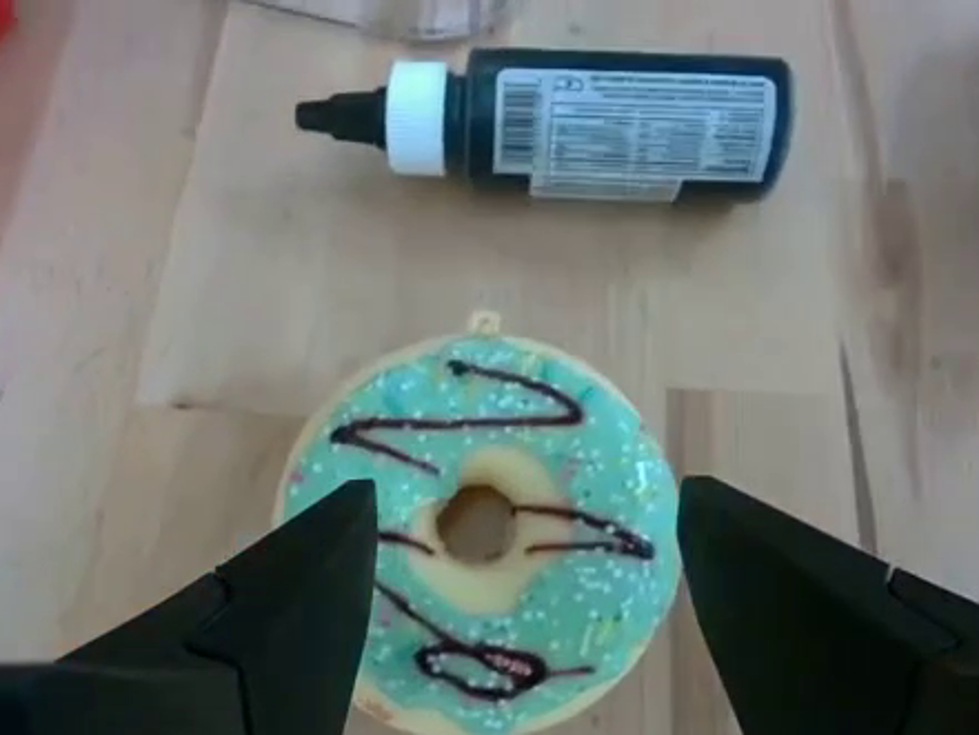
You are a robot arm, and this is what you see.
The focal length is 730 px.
With pixel rows counted downward from the top edge, which has the smaller row number, the bottle at (560, 123) or the mint-iced donut? -> the bottle
After mirroring the image top-to-bottom, which would appear higher, the bottle at (560, 123) or the mint-iced donut? -> the mint-iced donut
